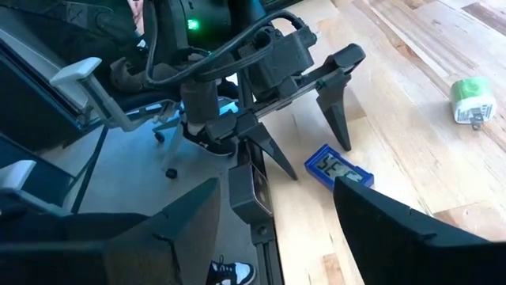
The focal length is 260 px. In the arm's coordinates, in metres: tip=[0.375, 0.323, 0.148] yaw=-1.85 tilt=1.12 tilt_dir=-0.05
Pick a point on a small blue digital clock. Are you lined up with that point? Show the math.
Small blue digital clock: pixel (327, 166)
Spot straight below the gripper: (347, 271)
Offset right in the picture ≈ 0.003 m
Offset up in the picture ≈ 0.098 m
Picture right, in the arm's axes = (cos(yaw), sin(yaw)) = (cos(-1.85), sin(-1.85)) = (-0.276, -0.961)
Picture up, in the arm's axes = (-sin(yaw), cos(yaw)) = (0.961, -0.276)
Move = offset right × picture right + offset up × picture up = 0.003 × (-0.276, -0.961) + 0.098 × (0.961, -0.276) = (0.093, -0.030) m
Target = tip + move = (0.375, 0.323) + (0.093, -0.030) = (0.468, 0.293) m
Length of the move = √(0.093² + (-0.030)²) = 0.098 m
Lined up (within 0.02 m)? 0.098 ≥ 0.02, so no
